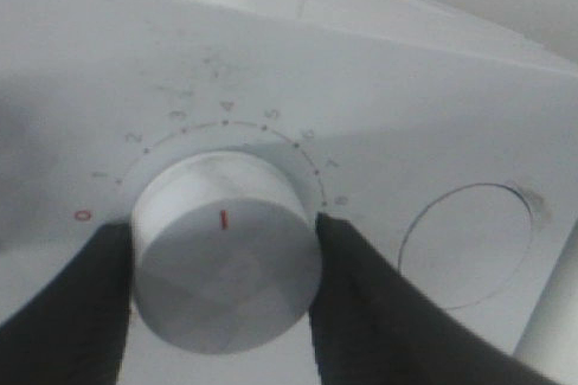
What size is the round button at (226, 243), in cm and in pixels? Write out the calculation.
Real span ≈ 3.9 cm
Edge pixels: (223, 151), (230, 352)
Span in the image = √((230 - 223)² + (352 - 151)²) = 201 px
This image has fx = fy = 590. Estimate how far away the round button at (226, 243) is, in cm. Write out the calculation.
Depth = focal length × real span / span in the image = 590 × 3.9 / 201 = 11.4 cm
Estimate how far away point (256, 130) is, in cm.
12.1
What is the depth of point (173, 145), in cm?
11.8
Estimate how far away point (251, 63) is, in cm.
11.5
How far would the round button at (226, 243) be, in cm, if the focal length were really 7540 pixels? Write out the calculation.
Depth = focal length × real span / span in the image = 7540 × 3.9 / 201 = 146.3 cm
